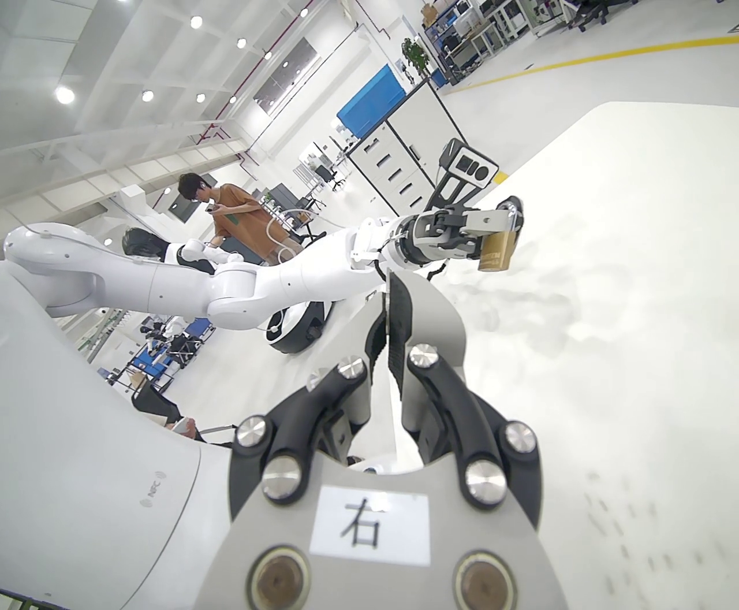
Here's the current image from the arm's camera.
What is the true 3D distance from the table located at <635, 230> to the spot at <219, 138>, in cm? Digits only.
773.3
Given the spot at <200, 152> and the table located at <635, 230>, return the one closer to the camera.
table located at <635, 230>
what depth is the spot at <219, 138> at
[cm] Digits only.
609.0
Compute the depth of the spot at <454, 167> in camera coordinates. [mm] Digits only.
332
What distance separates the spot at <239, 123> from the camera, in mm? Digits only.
5792
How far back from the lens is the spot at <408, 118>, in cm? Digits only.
174.9
